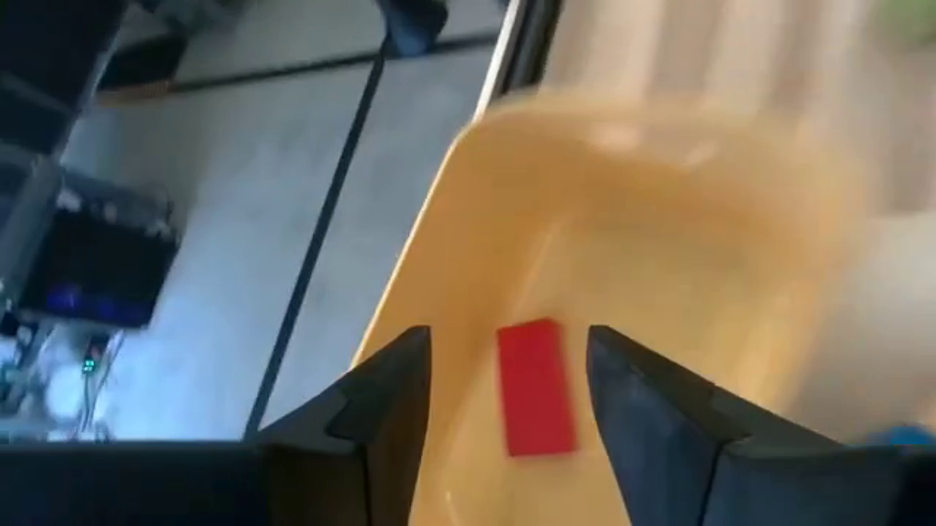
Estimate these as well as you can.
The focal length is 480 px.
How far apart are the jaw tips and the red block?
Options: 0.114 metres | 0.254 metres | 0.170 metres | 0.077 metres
0.114 metres
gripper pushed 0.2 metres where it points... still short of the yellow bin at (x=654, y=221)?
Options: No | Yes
No
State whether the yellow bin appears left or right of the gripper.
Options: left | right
right
